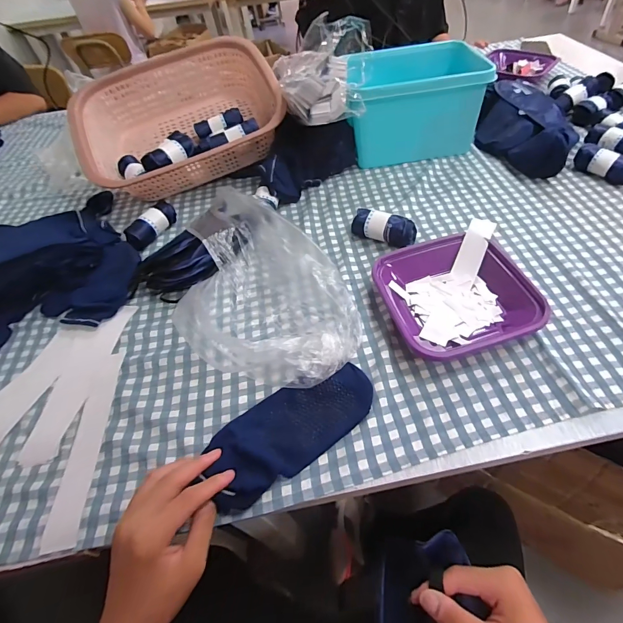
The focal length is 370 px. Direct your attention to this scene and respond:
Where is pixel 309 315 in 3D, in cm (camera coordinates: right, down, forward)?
(-0.1, 0.4, 50.3)

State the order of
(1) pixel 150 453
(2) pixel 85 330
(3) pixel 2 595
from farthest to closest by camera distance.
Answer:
(3) pixel 2 595 > (2) pixel 85 330 > (1) pixel 150 453

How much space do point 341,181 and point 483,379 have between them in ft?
1.54

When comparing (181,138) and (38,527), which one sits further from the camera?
(181,138)

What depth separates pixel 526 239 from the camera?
0.54 m

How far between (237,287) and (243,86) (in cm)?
51.0

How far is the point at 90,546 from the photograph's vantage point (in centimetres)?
38.1

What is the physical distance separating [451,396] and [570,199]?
1.468ft

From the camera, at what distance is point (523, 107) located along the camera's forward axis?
0.68m

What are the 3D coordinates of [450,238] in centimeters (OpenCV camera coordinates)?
(22.2, -11.8, 55.9)

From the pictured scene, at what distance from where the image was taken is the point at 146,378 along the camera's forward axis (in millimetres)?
488

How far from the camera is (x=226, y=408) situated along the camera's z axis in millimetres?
447

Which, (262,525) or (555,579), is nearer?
(262,525)

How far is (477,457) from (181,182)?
0.67m

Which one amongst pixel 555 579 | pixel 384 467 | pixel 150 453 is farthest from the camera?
pixel 555 579

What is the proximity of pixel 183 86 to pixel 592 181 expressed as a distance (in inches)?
33.08

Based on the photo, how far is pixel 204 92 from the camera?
79.6 cm

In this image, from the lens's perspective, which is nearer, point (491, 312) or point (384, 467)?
point (384, 467)

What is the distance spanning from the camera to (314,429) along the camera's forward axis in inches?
16.12

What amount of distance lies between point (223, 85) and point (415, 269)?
617mm

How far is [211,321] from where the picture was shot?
52.4 cm

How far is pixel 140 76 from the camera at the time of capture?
2.443 ft

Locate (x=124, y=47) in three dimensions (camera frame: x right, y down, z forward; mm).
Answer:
(-999, -1430, 1961)
